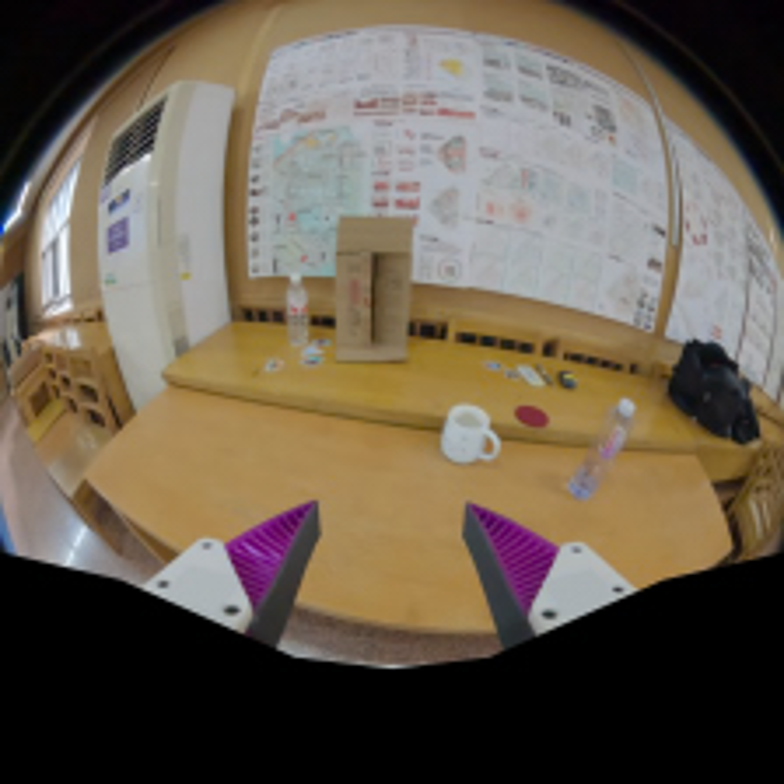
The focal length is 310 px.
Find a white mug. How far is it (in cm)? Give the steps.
Location: (467, 432)
Edges: (442, 435), (495, 435)
Size in the image = 495 − 442 = 53 px
Real size ≈ 10.6 cm
Depth = focal length × real size / size in the image = 310 × 10.6 / 53 = 62.0 cm
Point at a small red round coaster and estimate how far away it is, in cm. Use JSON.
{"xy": [533, 418], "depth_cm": 69.2}
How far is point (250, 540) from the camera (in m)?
0.10
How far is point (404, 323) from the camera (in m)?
0.94
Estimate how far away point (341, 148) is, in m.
0.79
